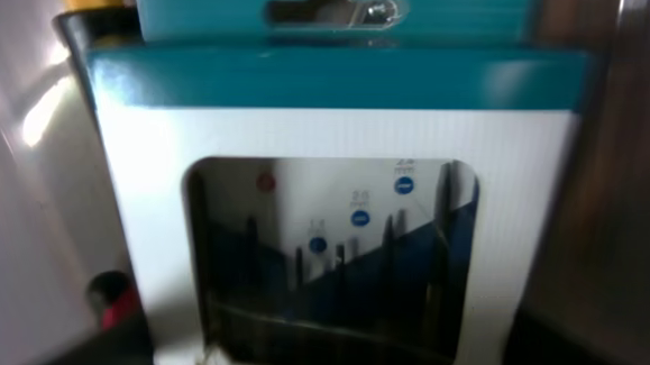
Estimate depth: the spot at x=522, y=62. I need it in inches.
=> 2.1in, roughly.
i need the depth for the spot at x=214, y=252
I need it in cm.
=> Around 7.7cm.
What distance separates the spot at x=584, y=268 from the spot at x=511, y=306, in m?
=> About 0.048m, straight-line.
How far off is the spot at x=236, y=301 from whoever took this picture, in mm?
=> Looks like 77mm.
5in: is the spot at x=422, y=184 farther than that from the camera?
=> no
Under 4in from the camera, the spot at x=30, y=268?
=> no
